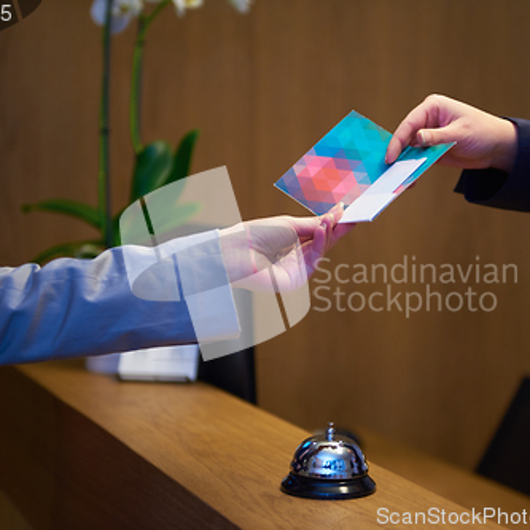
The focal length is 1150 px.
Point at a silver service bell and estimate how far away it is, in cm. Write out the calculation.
Location: (328, 468)
Endpoints: (292, 468), (368, 468)
Size in the image = 368 − 292 = 76 px
Physical size ≈ 6.7 cm
Distance from the camera = focal length × physical size / size in the image = 1150 × 6.7 / 76 = 101.4 cm
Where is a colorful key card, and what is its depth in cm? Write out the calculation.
Location: (355, 171)
Endpoints: (276, 187), (452, 144)
Size in the image = √((452 − 276)² + (187 − 144)²) = 181 px
Physical size ≈ 17.9 cm
Distance from the camera = focal length × physical size / size in the image = 1150 × 17.9 / 181 = 113.7 cm
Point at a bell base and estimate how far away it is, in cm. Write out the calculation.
Location: (327, 487)
Endpoints: (280, 486), (376, 487)
Size in the image = √((376 − 280)² + (487 − 486)²) = 96 px
Physical size ≈ 8.3 cm
Distance from the camera = focal length × physical size / size in the image = 1150 × 8.3 / 96 = 99.4 cm
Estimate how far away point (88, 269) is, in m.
1.003
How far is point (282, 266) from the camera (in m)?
1.063
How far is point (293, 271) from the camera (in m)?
1.067
